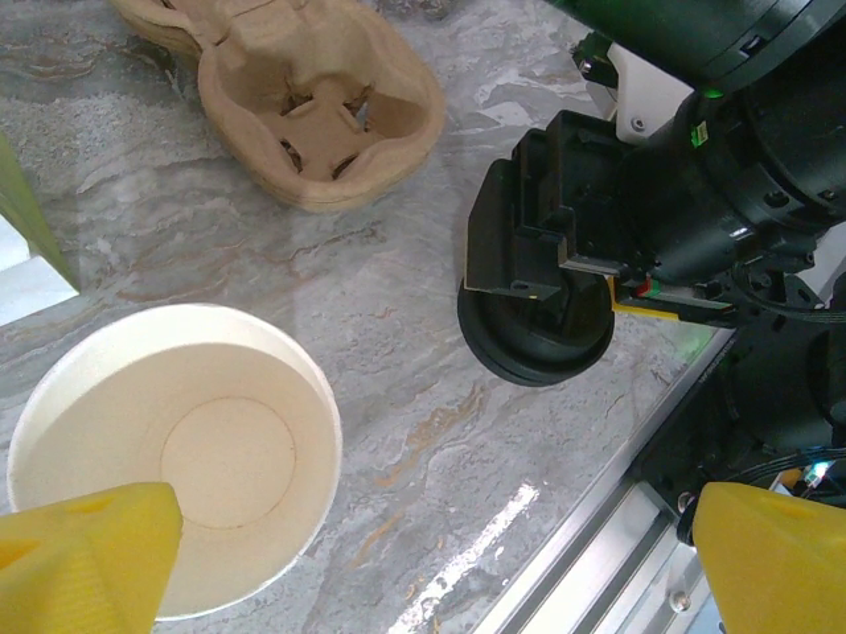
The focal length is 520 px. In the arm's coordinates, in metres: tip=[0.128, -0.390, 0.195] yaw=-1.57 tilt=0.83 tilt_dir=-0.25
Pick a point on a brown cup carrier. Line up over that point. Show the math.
Brown cup carrier: at (319, 98)
Going straight down, the gripper lands at: (341, 507)
Offset right in the picture ≈ -0.030 m
Offset up in the picture ≈ 0.221 m
Picture right, in the arm's axes = (cos(yaw), sin(yaw)) = (cos(-1.57), sin(-1.57)) = (0.001, -1.000)
Picture up, in the arm's axes = (-sin(yaw), cos(yaw)) = (1.000, 0.001)
Move = offset right × picture right + offset up × picture up = -0.030 × (0.001, -1.000) + 0.221 × (1.000, 0.001) = (0.221, 0.030) m
New position = tip + move = (0.128, -0.390) + (0.221, 0.030) = (0.349, -0.360) m
Distance to move = √(0.221² + 0.030²) = 0.223 m
Lined up already (within 0.02 m)? 0.223 ≥ 0.02, so no
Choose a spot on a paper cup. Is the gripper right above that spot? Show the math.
Paper cup: at (201, 399)
Going straight down, the gripper lands at: (341, 507)
Offset right in the picture ≈ -0.071 m
Offset up in the picture ≈ 0.048 m
Picture right, in the arm's axes = (cos(yaw), sin(yaw)) = (cos(-1.57), sin(-1.57)) = (0.001, -1.000)
Picture up, in the arm's axes = (-sin(yaw), cos(yaw)) = (1.000, 0.001)
Move = offset right × picture right + offset up × picture up = -0.071 × (0.001, -1.000) + 0.048 × (1.000, 0.001) = (0.048, 0.071) m
New position = tip + move = (0.128, -0.390) + (0.048, 0.071) = (0.176, -0.319) m
Distance to move = √(0.048² + 0.071²) = 0.086 m
Lined up (within 0.02 m)? 0.086 ≥ 0.02, so no
